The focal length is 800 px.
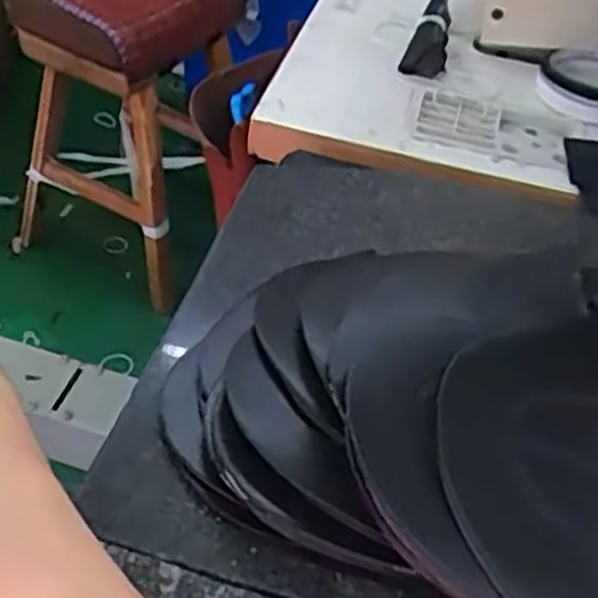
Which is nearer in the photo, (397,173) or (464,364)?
(464,364)

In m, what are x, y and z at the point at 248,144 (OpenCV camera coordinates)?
(-0.045, -0.136, 0.718)

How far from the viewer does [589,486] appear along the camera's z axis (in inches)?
14.93

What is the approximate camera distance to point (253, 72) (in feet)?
2.79

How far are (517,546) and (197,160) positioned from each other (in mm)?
1410

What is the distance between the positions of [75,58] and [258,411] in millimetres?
1031

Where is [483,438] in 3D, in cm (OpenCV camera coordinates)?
(8.4, 6.4, 36.9)

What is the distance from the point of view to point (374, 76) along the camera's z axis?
0.80 m

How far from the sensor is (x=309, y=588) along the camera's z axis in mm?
368

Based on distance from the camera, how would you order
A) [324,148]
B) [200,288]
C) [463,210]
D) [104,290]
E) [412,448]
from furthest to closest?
[104,290] > [324,148] > [463,210] > [200,288] > [412,448]

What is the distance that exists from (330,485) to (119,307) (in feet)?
4.31

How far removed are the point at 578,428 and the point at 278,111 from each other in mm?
429

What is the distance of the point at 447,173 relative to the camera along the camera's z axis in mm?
654

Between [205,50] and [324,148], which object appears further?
[205,50]

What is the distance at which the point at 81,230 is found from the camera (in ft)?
5.56

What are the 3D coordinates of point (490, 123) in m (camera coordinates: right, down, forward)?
(0.169, -0.155, 0.728)

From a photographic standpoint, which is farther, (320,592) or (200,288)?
(200,288)

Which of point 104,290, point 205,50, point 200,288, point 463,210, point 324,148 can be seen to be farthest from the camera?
point 104,290

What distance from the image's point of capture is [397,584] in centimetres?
37.1

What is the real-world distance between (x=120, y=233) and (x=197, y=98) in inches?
34.42

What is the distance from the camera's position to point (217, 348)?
0.45m

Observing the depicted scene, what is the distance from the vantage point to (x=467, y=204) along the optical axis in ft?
2.00

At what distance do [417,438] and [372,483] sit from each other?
1.40 inches
